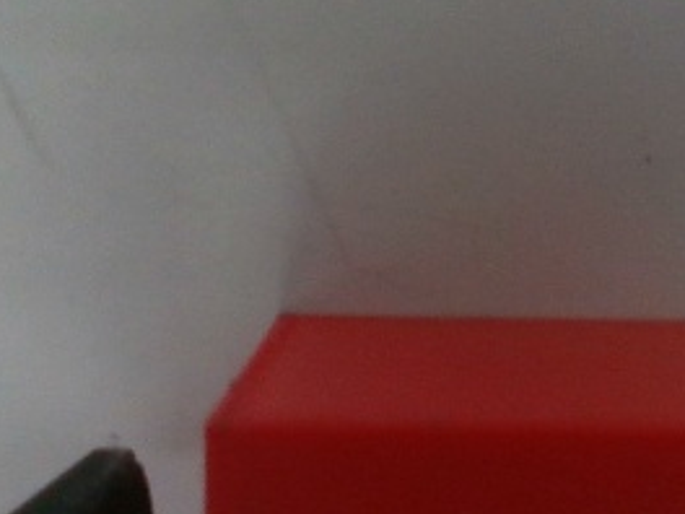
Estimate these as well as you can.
**Between point (x=460, y=489) and point (x=94, y=388), what's the distance? In inches, please. A rough figure will do. Spell it out.**
two inches

**Which is closer to where the photo was taken from, point (x=336, y=227) or point (x=460, y=489)?**
point (x=460, y=489)

**depth from camera for point (x=1, y=48)
In inches, please. A rough figure will do. Spell it out.**
five inches

**Tell me how far it is between point (x=224, y=151) and point (x=1, y=48). In inches, please. A rough figure will do. Spell it out.**
one inch

